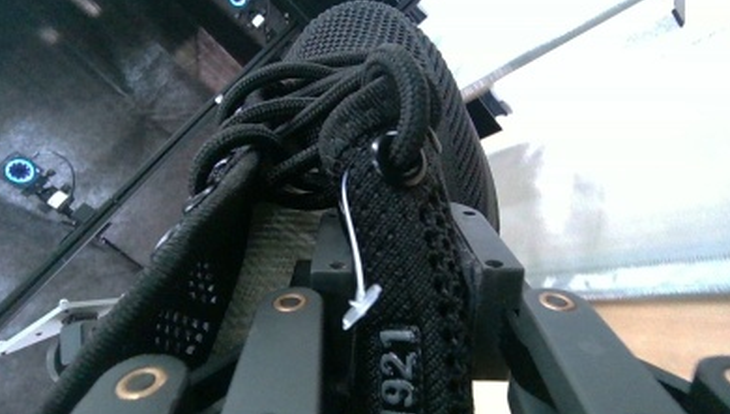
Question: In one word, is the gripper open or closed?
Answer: Closed

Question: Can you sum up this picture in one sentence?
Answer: A robot gripper is holding part of a black lace-up shoe, with a dark floor and some equipment with blue ring lights in the background.

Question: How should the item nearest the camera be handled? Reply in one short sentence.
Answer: Grip the shoe firmly but gently, and keep its loose laces from snagging.

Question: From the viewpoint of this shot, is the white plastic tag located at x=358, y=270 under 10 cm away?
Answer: Yes

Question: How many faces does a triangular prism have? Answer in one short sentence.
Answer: A triangular prism has five faces.

